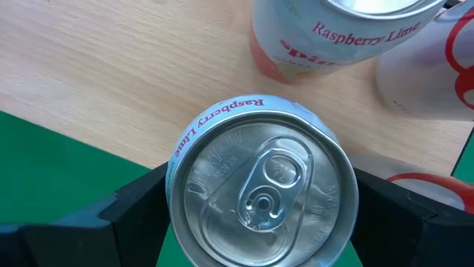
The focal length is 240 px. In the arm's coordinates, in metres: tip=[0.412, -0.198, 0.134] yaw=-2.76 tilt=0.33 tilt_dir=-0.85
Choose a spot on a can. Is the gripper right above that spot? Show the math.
Can: at (261, 188)
Where the gripper would land: (260, 175)
Gap right in the image ~ 0.001 m
Gap up in the image ~ 0.003 m
Image right, in the arm's axes = (cos(yaw), sin(yaw)) = (cos(-2.76), sin(-2.76)) = (-0.928, -0.372)
Image up, in the arm's axes = (-sin(yaw), cos(yaw)) = (0.372, -0.928)
Move = gap right * image right + gap up * image up = 0.001 * (-0.928, -0.372) + 0.003 * (0.372, -0.928) = (0.000, -0.003) m
Target = tip + move = (0.412, -0.198) + (0.000, -0.003) = (0.412, -0.201) m
Length of the move = sqrt(0.000**2 + (-0.003)**2) = 0.003 m
Lined up (within 0.02 m)? 0.003 < 0.02, so yes
